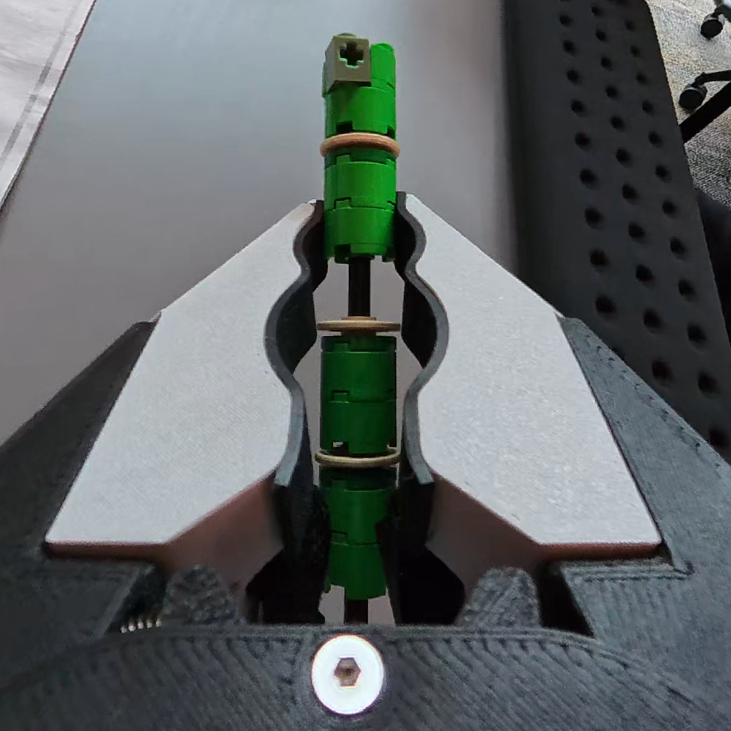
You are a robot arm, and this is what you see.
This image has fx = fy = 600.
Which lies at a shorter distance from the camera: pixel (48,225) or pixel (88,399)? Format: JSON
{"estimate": "pixel (88,399)"}
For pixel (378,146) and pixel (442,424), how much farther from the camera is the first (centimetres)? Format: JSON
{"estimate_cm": 3.9}
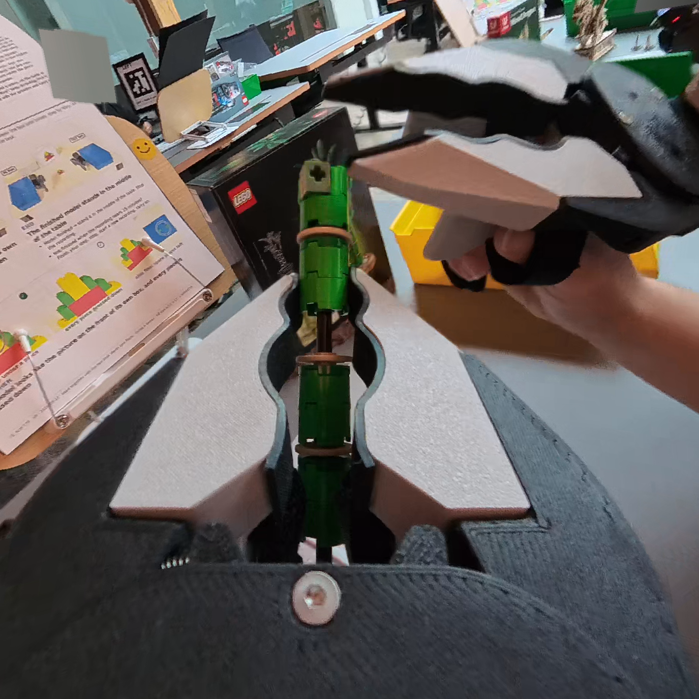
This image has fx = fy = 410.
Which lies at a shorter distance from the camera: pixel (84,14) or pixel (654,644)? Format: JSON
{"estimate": "pixel (654,644)"}
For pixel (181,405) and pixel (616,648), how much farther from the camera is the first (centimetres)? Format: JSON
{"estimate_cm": 2.7}
